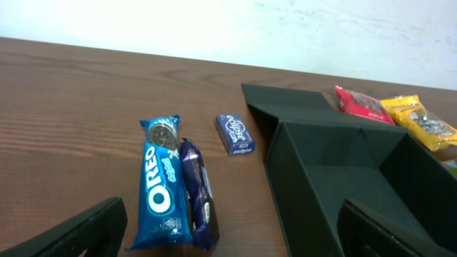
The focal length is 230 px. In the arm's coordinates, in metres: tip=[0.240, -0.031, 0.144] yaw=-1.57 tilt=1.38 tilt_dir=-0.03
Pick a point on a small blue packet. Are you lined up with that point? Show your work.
Small blue packet: pixel (164, 229)
Going straight down, the gripper lands: below the image
Error right in the image ≈ -0.038 m
Error up in the image ≈ 0.056 m
Image right, in the arm's axes = (cos(yaw), sin(yaw)) = (cos(-1.57), sin(-1.57)) = (0.001, -1.000)
Image up, in the arm's axes = (-sin(yaw), cos(yaw)) = (1.000, 0.001)
Move = error right × image right + error up × image up = -0.038 × (0.001, -1.000) + 0.056 × (1.000, 0.001) = (0.056, 0.038) m
Target = tip + move = (0.240, -0.031) + (0.056, 0.038) = (0.296, 0.007) m
Distance to move = √(0.056² + 0.038²) = 0.068 m
Lined up (within 0.02 m)? 0.068 ≥ 0.02, so no
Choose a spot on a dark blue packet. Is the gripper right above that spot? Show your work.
Dark blue packet: pixel (205, 232)
Going straight down, the gripper lands: below the image
Error right in the image ≈ 0.000 m
Error up in the image ≈ 0.059 m
Image right, in the arm's axes = (cos(yaw), sin(yaw)) = (cos(-1.57), sin(-1.57)) = (0.001, -1.000)
Image up, in the arm's axes = (-sin(yaw), cos(yaw)) = (1.000, 0.001)
Move = error right × image right + error up × image up = 0.000 × (0.001, -1.000) + 0.059 × (1.000, 0.001) = (0.059, 0.000) m
Target = tip + move = (0.240, -0.031) + (0.059, 0.000) = (0.299, -0.031) m
Distance to move = √(0.059² + 0.000²) = 0.059 m
Lined up (within 0.02 m)? 0.059 ≥ 0.02, so no
